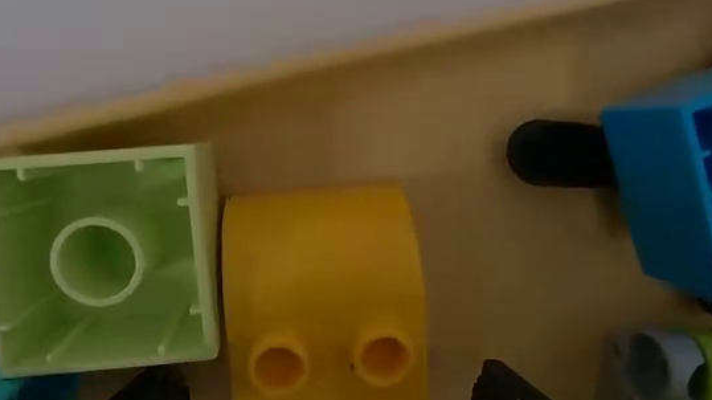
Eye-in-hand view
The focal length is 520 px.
If a robot misplaced the yellow curved block seen at 324,318 onto the blue block seen at 671,184's location, which direction in the image fixes it, left or right?
[1] right [2] left
[2] left

If the pale green hollow block seen at 97,258 drifted to the left in the image, would it gain clearance from the blue block seen at 671,184?
[1] yes [2] no
[1] yes

With a horizontal ruler's zero at the left edge of the photo, which has the larger reading, the yellow curved block seen at 324,318 or the pale green hollow block seen at 97,258?
[1] the pale green hollow block [2] the yellow curved block
[2] the yellow curved block

